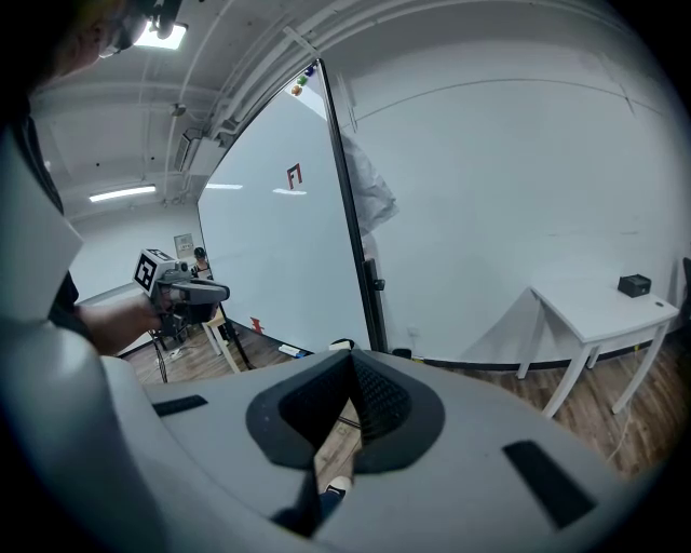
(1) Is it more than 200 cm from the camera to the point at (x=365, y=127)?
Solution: No.
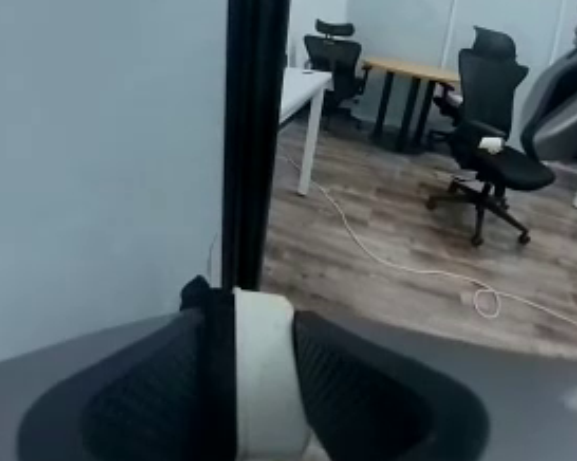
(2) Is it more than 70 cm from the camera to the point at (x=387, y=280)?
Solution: Yes.
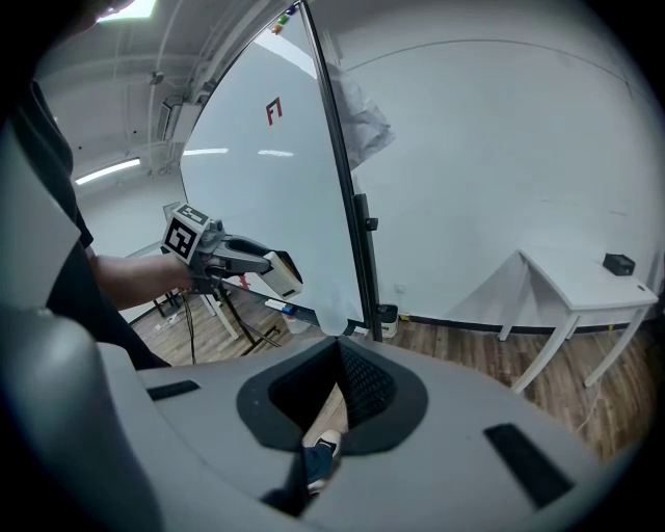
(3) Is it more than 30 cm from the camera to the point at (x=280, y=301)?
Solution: Yes.
